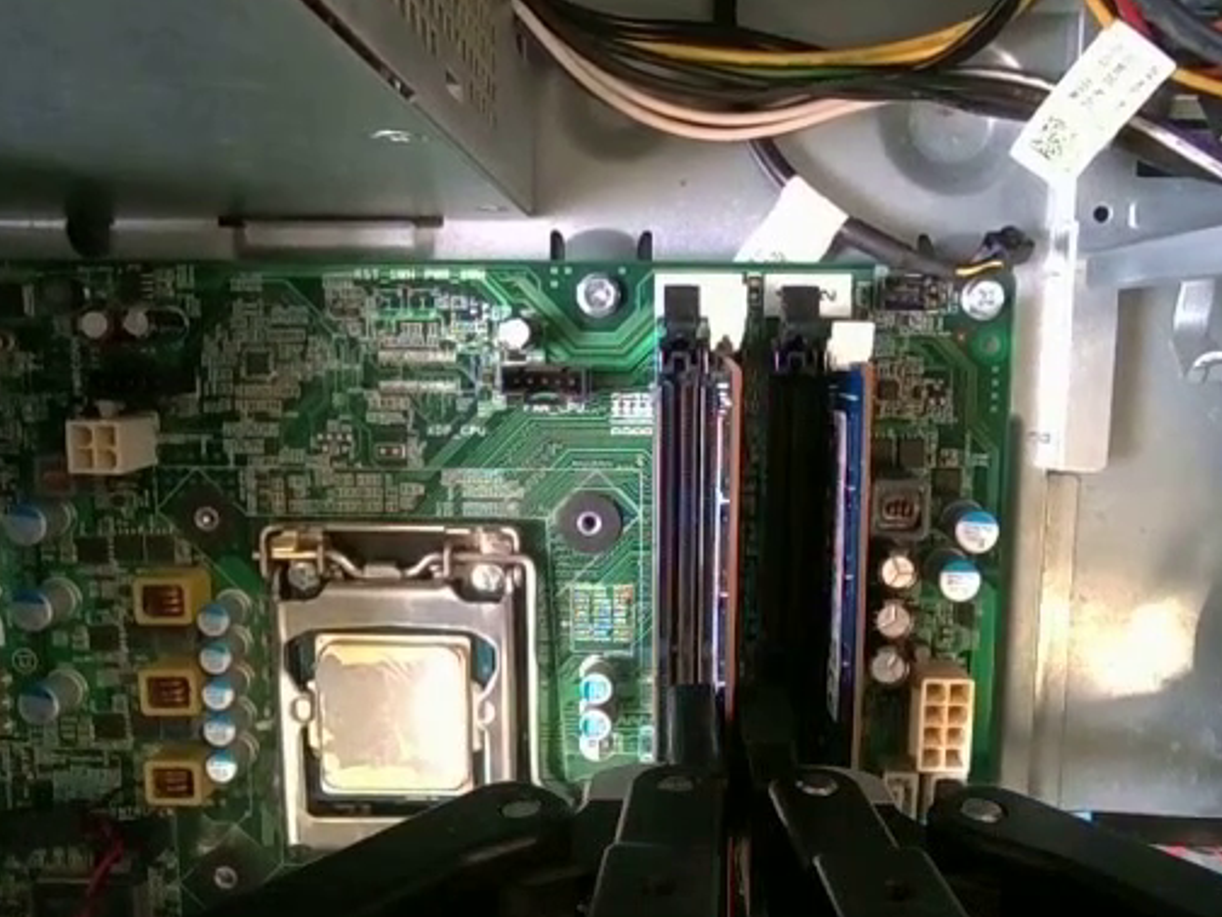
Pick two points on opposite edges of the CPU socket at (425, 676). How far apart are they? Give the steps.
Physical size ~ 5.0 cm
Edges: (280, 690), (536, 666)
Size in pixels = sqrt((536 - 280)**2 + (690 - 666)**2) = 257 px
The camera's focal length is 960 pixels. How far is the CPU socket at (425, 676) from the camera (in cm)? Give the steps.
Depth = focal length * physical size / size in pixels = 960 * 5.0 / 257 = 18.7 cm
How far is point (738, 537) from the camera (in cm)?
17.4
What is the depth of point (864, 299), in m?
0.180
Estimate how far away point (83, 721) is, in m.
0.192
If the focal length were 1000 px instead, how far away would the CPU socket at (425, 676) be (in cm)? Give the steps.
Depth = focal length * physical size / size in pixels = 1000 * 5.0 / 257 = 19.5 cm
